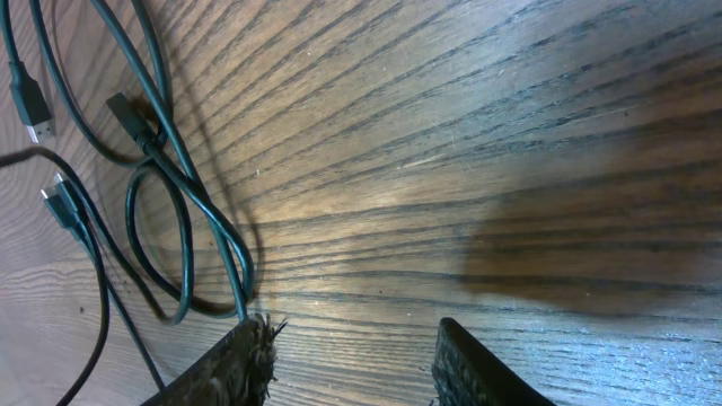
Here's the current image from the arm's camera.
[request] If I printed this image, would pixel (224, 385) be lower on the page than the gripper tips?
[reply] yes
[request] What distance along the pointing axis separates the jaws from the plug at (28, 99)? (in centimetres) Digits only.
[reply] 15.2
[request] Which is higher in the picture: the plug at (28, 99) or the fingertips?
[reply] the plug at (28, 99)
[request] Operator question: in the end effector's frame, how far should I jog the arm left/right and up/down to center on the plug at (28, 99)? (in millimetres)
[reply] left by 200, up by 36
